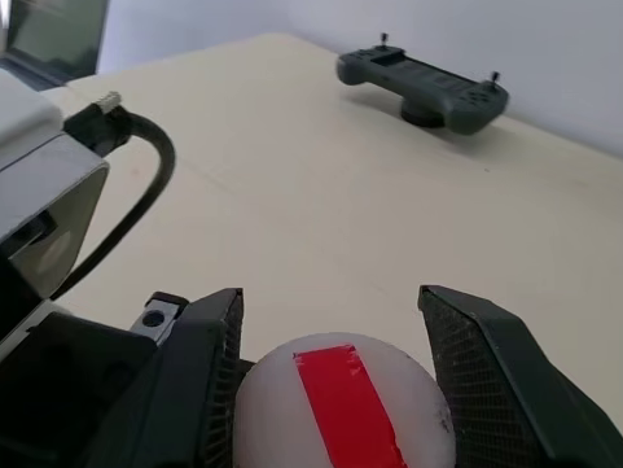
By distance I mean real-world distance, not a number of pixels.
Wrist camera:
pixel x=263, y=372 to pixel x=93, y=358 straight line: 5.2 cm.
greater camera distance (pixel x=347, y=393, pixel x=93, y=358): Pixel x=93, y=358.
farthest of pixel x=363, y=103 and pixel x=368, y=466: Pixel x=363, y=103.
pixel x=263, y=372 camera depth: 8.5 cm.
